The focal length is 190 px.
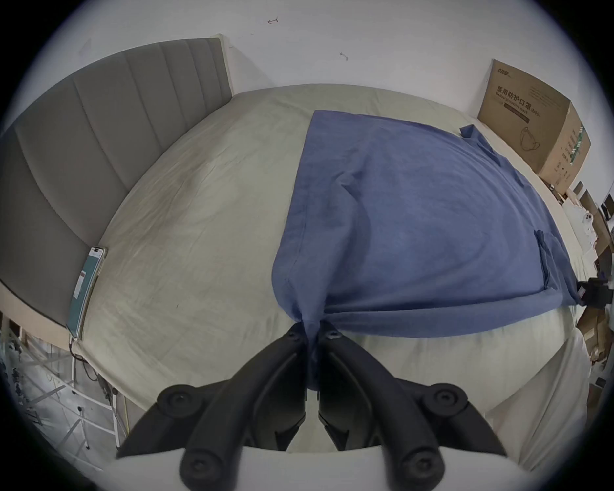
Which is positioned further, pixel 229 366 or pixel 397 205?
pixel 397 205

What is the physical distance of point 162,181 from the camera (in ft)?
0.90

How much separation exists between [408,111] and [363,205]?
1.748 feet

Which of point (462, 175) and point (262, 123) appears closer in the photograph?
point (462, 175)

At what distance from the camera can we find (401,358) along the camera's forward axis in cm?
12.3

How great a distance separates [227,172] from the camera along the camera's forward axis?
26.1 centimetres

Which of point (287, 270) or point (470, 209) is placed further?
point (470, 209)

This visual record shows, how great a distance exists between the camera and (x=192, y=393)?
46 mm

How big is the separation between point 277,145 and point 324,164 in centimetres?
10.8

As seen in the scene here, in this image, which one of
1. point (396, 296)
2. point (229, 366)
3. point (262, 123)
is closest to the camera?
point (229, 366)

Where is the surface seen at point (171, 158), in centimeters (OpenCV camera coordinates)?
(-32.2, -20.7, 33.5)

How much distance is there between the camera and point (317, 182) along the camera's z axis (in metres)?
0.23

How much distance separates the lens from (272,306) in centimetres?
14.8

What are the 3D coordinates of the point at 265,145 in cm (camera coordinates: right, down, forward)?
(-7.6, -18.0, 30.2)

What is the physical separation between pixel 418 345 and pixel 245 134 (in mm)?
452

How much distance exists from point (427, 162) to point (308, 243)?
261mm

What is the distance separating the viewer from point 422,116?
1.412ft

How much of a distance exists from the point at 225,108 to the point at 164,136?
0.978 ft

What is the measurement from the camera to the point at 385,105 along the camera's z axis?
0.46 m

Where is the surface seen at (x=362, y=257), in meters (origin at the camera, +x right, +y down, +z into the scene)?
(0.052, 0.012, 0.170)

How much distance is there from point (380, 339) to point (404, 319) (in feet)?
0.08

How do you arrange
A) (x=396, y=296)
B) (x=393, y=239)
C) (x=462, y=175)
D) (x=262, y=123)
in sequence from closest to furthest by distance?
(x=396, y=296) < (x=393, y=239) < (x=462, y=175) < (x=262, y=123)

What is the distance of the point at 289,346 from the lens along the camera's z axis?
0.259 feet
